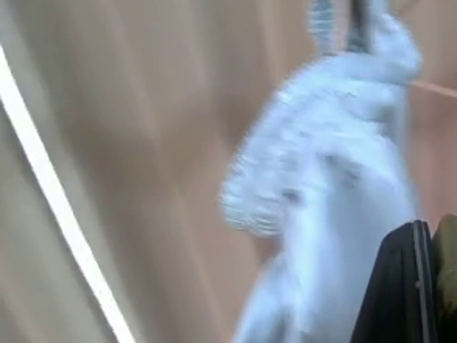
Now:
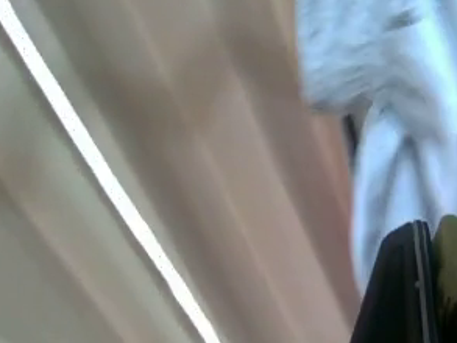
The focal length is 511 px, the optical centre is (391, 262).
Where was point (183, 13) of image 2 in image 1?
[178, 80]
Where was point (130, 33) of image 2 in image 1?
[120, 92]
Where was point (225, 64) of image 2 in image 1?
[212, 133]
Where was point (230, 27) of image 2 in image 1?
[223, 99]
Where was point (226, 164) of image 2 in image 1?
[198, 227]
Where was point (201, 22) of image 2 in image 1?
[195, 91]
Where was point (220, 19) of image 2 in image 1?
[214, 90]
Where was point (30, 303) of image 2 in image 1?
out of view
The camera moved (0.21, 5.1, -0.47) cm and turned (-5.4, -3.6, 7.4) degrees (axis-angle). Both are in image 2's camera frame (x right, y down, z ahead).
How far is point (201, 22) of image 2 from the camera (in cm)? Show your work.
Match in image 1: (195, 91)
Lens distortion: small
Without the rotation = (195, 91) rotated by (5.4, 3.6, -7.4) degrees = (201, 66)
Disparity in y = 66 - 22 = 44 px
Pixels from centre = 66 - 262 = -196 px
Depth = (focal length × move down - pixels from centre × move ahead) / disparity = (511 × 5.1 - (-196) × (-0.47)) / 44 = (2606.1 - 92.12) / 44 = 2513.98 / 44 = 57.1 cm
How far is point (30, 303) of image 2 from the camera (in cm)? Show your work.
Match in image 1: out of view, so can't triangulate
Estimated depth ≈ 66.0 cm
